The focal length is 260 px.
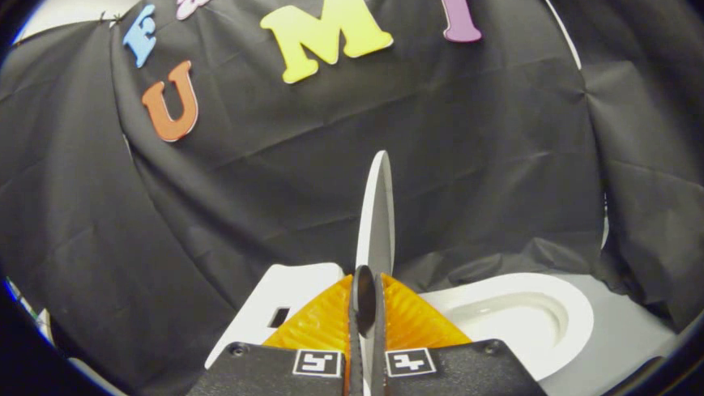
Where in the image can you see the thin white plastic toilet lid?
(377, 213)

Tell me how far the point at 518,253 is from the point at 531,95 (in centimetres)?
81.6

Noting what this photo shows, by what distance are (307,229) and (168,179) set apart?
71.6 centimetres

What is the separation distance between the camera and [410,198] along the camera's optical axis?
3.279ft

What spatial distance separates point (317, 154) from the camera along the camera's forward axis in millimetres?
937

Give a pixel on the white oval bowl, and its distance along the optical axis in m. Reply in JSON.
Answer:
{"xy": [524, 318], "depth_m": 0.428}

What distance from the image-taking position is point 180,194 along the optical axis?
3.459 feet

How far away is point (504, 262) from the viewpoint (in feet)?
3.475

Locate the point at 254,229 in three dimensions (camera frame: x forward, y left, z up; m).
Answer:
(1.119, 0.439, -0.170)

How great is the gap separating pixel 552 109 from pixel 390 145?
662 millimetres

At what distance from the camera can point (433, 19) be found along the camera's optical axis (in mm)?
670

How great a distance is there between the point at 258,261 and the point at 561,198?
1.431 metres

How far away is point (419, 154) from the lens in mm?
916

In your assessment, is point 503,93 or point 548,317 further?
point 503,93

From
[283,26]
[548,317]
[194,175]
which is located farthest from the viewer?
[194,175]

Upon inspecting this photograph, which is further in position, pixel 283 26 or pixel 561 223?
pixel 561 223

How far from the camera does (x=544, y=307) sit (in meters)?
0.415

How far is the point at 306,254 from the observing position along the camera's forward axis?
1.161 meters

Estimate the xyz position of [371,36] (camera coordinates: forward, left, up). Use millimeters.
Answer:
(718, -56, 624)
